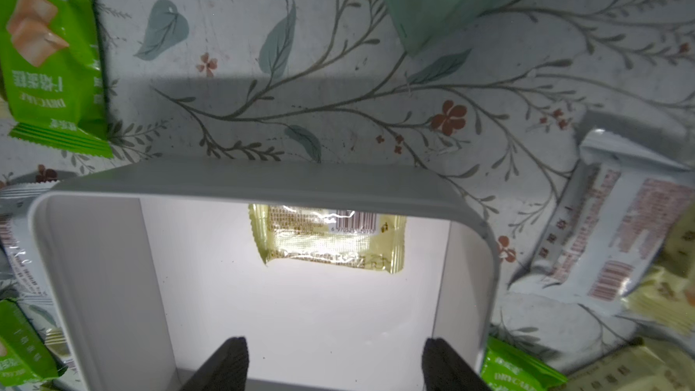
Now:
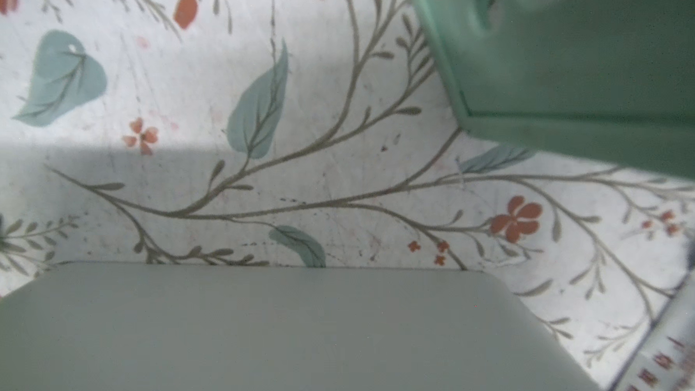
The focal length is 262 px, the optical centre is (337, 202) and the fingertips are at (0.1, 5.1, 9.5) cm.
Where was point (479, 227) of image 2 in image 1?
[424, 124]
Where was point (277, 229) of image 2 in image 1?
[289, 127]
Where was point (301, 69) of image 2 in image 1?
[303, 16]
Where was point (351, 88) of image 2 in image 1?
[335, 27]
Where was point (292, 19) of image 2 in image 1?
out of view
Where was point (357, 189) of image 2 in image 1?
[340, 97]
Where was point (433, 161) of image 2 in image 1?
[389, 76]
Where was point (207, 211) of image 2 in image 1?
[245, 116]
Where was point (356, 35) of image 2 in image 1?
out of view
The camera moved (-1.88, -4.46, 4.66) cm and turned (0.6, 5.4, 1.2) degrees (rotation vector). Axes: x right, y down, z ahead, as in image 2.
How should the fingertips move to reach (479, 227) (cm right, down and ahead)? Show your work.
Match in image 1: (424, 124)
Lens distortion: small, but non-square pixels can throw off triangulation
Estimated depth ≈ 9.1 cm
Right of the camera = (x - centre x) * depth / focal length = (479 - 337) * 9.1 / 262 = 4.9 cm
Down from the camera = (y - centre y) * depth / focal length = (227 - 202) * 9.1 / 262 = 0.9 cm
From the fingertips = (right, down, depth) - fingertips = (4.9, 0.9, 9.1) - (0.1, 5.1, 9.5) = (4.8, -4.2, -0.4) cm
Would closing now pinch that exact spot? no
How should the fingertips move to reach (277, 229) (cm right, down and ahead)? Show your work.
Match in image 1: (289, 127)
Lens distortion: small, but non-square pixels can throw off triangulation
Estimated depth ≈ 9.4 cm
Right of the camera = (x - centre x) * depth / focal length = (277 - 337) * 9.4 / 262 = -2.2 cm
Down from the camera = (y - centre y) * depth / focal length = (229 - 202) * 9.4 / 262 = 1.0 cm
From the fingertips = (right, down, depth) - fingertips = (-2.2, 1.0, 9.4) - (0.1, 5.1, 9.5) = (-2.3, -4.1, -0.1) cm
Would closing now pinch that exact spot? no
